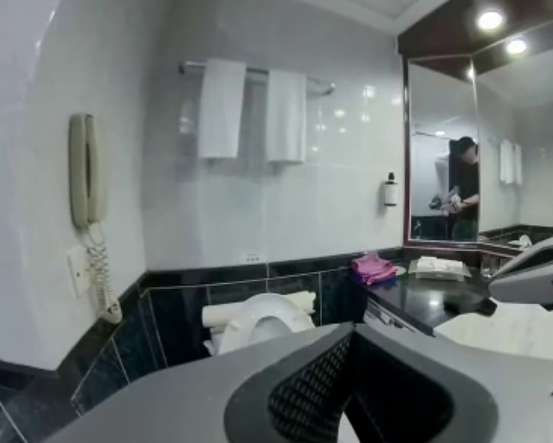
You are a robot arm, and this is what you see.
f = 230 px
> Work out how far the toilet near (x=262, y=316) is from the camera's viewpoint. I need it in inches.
29.9 in
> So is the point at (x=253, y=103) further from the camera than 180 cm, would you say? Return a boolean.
False
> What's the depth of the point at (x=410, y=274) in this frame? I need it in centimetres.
90.7 cm
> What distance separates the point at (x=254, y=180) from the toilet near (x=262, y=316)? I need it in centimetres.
49.2 cm
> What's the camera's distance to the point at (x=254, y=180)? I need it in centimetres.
90.2 cm
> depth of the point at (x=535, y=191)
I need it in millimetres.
678 mm
